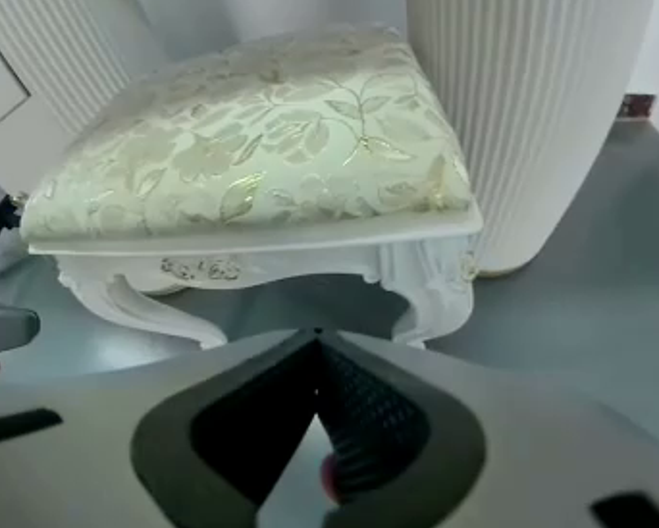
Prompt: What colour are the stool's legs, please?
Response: The stool's legs are white.

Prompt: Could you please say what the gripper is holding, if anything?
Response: Nothing that I can see

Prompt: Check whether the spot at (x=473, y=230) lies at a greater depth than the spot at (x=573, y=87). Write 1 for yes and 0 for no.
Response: 0

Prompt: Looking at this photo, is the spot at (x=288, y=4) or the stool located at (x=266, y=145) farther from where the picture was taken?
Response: The spot at (x=288, y=4), I'd say.

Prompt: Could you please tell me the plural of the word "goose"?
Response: Geese

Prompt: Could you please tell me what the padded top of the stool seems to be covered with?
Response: Patterned fabric

